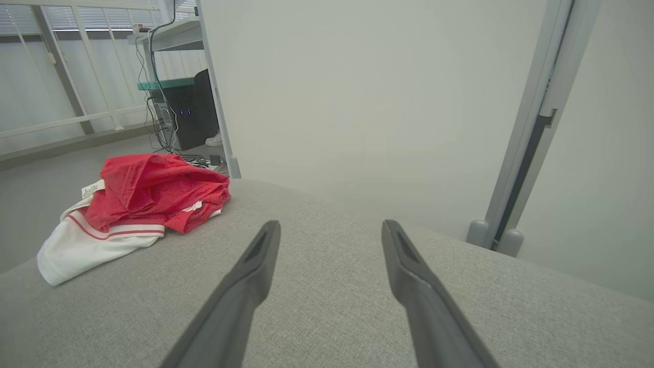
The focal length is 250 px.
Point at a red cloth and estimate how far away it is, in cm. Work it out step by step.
Pixel: (155, 185)
Edges: (156, 224), (157, 154)
Apparent size = √((157 - 156)² + (224 - 154)²) = 70 px
Actual size ≈ 9.9 cm
Distance = focal length × actual size / apparent size = 250 × 9.9 / 70 = 35.4 cm
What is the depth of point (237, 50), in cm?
84.2
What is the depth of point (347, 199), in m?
0.830
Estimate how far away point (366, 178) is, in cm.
75.5
